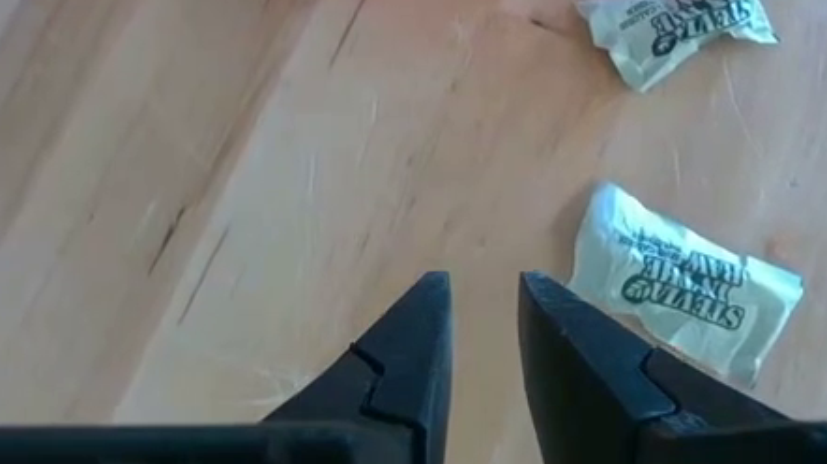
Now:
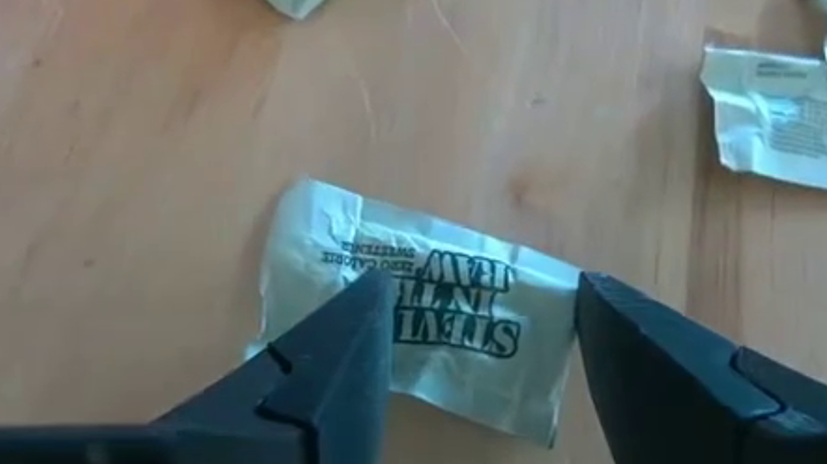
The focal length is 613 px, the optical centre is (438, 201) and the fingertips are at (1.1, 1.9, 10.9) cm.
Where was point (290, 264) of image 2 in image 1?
[597, 239]
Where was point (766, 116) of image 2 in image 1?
out of view
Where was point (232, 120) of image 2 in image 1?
[583, 156]
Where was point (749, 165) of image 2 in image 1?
out of view
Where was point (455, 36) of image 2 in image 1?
[743, 124]
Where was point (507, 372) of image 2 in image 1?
[731, 339]
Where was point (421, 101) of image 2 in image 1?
[713, 167]
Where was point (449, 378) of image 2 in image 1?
[693, 337]
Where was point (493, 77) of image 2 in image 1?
[765, 159]
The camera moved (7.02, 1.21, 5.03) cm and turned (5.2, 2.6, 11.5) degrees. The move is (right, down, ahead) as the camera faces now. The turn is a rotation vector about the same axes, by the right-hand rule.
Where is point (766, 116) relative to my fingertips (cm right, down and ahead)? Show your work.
Same point in image 1: out of view, so can't triangulate
Estimated depth ≈ 11.9 cm
Right of the camera = (x - centre x) * depth / focal length = (766 - 438) * 11.9 / 613 = 6.4 cm
Down from the camera = (y - centre y) * depth / focal length = (116 - 201) * 11.9 / 613 = -1.7 cm
Offset = (right, down, depth) - fingertips = (6.4, -1.7, 11.9) - (1.1, 1.9, 10.9) = (5.3, -3.6, 1.0) cm
Would closing now pinch that exact spot? no
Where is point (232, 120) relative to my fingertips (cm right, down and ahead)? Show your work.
Same point in image 1: (583, 156)
Lens distortion: small
Without the rotation = (583, 156) rotated by (-5.2, -2.6, -11.5) degrees = (547, 187)
Parallax in x = 547 - 232 = 315 px
Pixels from centre = 547 - 438 = 109 px
Depth = (focal length * move right - pixels from centre * move ahead) / parallax = (613 * 7.02 - 109 * 5.03) / 315 = (4303.26 - 548.27) / 315 = 3754.99 / 315 = 11.9 cm
Right of the camera = (x - centre x) * depth / focal length = (232 - 438) * 11.9 / 613 = -4.0 cm
Down from the camera = (y - centre y) * depth / focal length = (120 - 201) * 11.9 / 613 = -1.6 cm
Offset = (right, down, depth) - fingertips = (-4.0, -1.6, 11.9) - (1.1, 1.9, 10.9) = (-5.1, -3.5, 1.0) cm
Would closing now pinch that exact spot? no
